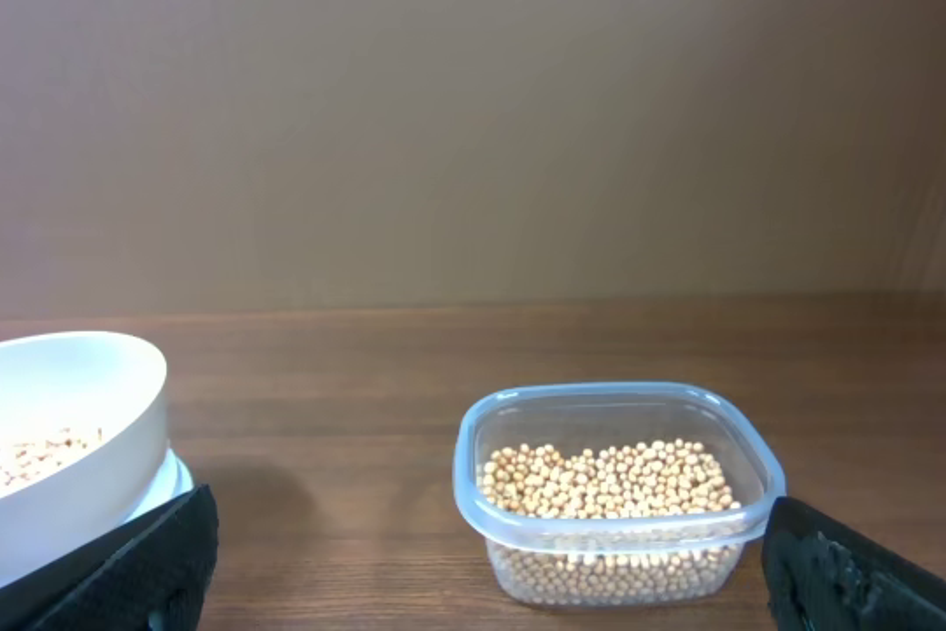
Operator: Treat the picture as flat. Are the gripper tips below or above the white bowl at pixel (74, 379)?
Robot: Below
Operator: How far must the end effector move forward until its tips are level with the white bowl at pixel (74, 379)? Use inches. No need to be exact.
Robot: ~9 inches
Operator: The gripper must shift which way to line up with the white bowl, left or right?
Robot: Left
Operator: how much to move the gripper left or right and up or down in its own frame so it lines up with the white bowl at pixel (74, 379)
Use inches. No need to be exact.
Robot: Left by 10 inches, down by 4 inches
